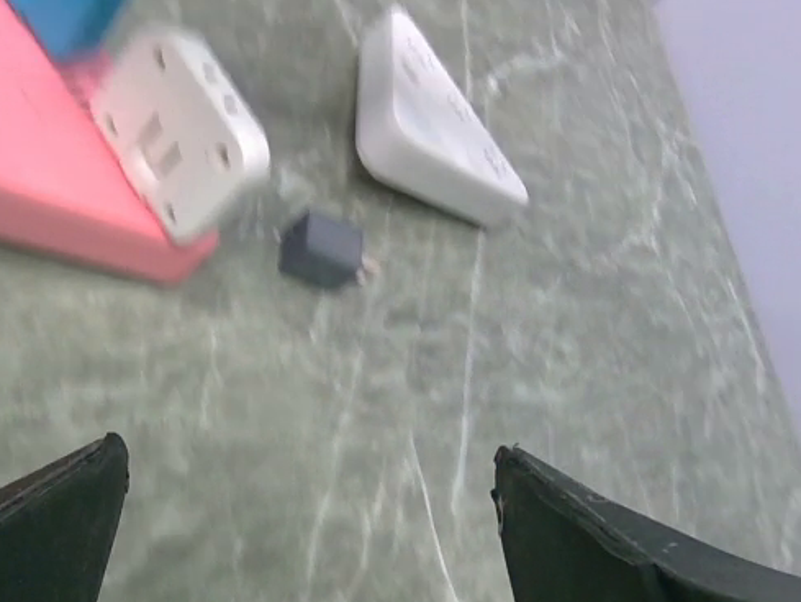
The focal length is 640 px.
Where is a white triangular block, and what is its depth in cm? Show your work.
Location: (434, 123)
Opposite edges: (361, 53), (478, 225)
Size in pixels = sqrt((478 - 361)**2 + (225 - 53)**2) = 208 px
Real size ~ 13.1 cm
Distance = focal length * real size / size in pixels = 640 * 13.1 / 208 = 40.3 cm
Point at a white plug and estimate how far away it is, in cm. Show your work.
Location: (181, 133)
Opposite edges: (124, 47), (231, 208)
Size in pixels = sqrt((231 - 124)**2 + (208 - 47)**2) = 193 px
Real size ~ 6.7 cm
Distance = focal length * real size / size in pixels = 640 * 6.7 / 193 = 22.2 cm
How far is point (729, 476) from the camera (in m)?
0.533
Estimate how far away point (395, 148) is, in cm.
34.4
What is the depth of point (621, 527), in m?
0.094
